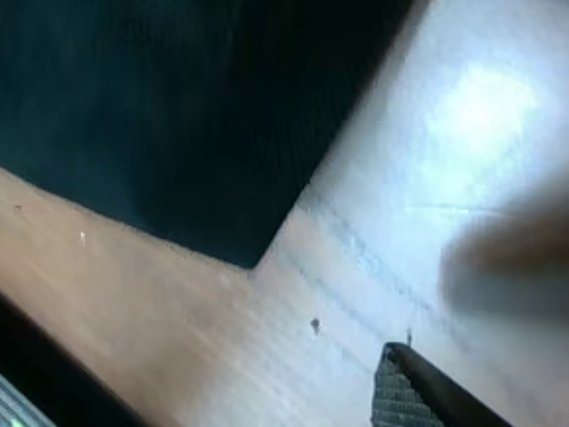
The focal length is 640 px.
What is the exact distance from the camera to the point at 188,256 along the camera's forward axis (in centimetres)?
13.9

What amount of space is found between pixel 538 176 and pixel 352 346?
5.4 centimetres

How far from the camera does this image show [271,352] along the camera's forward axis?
0.472ft

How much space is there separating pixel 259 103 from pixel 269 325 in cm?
6.3

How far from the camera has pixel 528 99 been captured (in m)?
0.078

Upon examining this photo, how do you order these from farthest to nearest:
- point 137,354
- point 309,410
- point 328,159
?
point 137,354
point 309,410
point 328,159

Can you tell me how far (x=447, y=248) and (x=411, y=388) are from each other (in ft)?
0.070

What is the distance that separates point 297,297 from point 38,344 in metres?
0.137

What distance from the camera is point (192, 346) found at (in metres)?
0.163

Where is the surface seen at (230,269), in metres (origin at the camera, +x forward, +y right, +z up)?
(0.133, -0.012, -0.011)

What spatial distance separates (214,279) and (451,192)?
0.205 feet

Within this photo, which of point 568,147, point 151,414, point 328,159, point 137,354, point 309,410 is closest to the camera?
point 568,147

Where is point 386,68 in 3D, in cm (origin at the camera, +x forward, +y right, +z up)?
(8.5, 1.3, 1.9)

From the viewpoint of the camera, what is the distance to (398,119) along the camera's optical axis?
8.9 cm

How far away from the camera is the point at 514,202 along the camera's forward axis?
0.288ft

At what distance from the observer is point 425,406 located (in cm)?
8.4

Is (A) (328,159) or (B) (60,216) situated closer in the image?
(A) (328,159)

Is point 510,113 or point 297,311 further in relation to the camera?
point 297,311

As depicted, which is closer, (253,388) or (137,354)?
(253,388)

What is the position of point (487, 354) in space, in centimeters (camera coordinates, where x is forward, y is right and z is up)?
(10.8, 3.1, -2.2)

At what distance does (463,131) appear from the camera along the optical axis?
0.279 ft

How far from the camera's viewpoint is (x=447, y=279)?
0.102 metres

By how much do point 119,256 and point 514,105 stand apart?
0.344ft
